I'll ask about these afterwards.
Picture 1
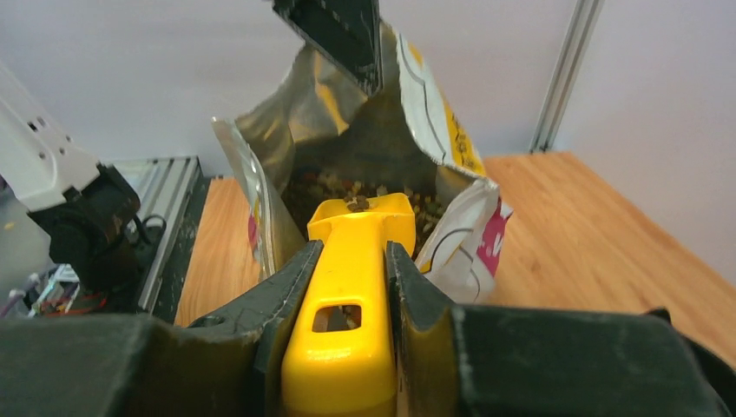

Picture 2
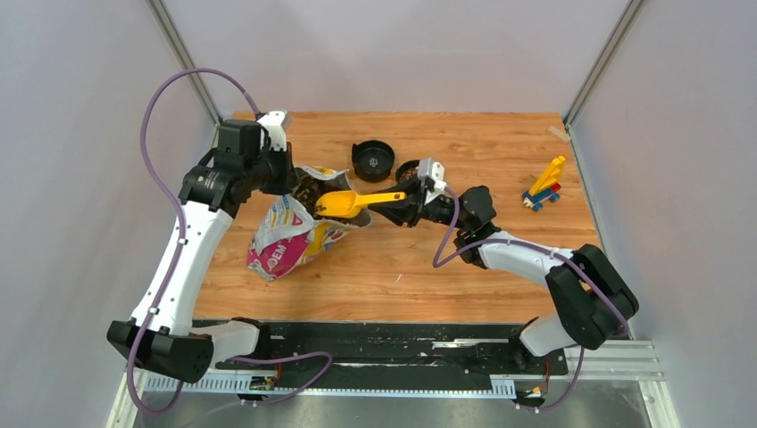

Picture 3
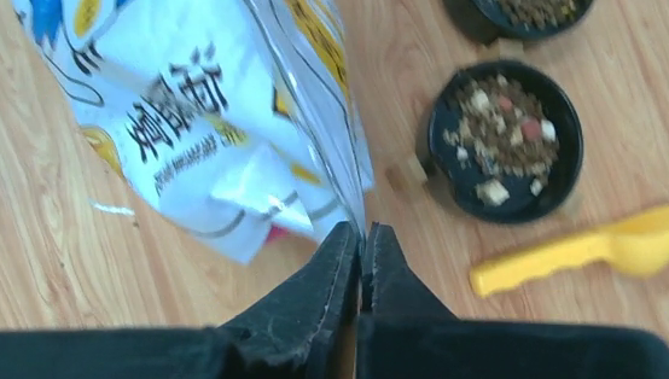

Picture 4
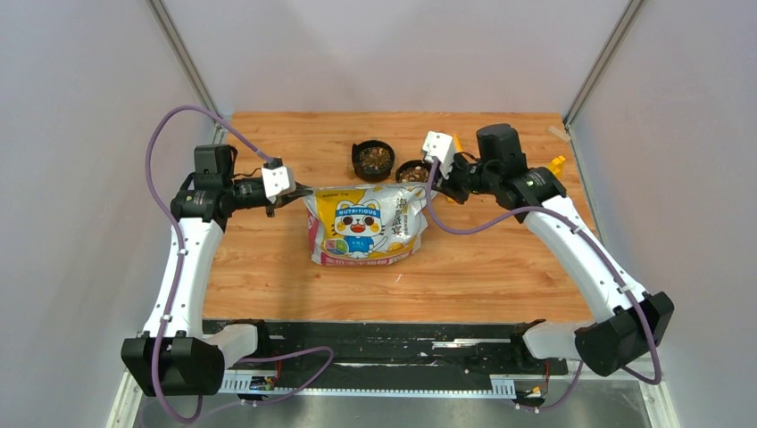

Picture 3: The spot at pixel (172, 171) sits twenty-three centimetres from the camera.
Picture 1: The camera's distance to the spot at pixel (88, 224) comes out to thirty-seven centimetres.
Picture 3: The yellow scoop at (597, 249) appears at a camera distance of forty centimetres.
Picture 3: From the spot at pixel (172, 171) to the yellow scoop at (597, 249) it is thirty-three centimetres.
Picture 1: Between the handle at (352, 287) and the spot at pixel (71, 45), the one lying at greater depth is the spot at pixel (71, 45).
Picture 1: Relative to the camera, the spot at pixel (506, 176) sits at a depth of sixty-nine centimetres.
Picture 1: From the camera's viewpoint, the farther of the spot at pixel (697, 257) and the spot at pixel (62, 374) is the spot at pixel (697, 257).
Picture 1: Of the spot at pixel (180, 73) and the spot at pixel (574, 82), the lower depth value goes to the spot at pixel (180, 73).
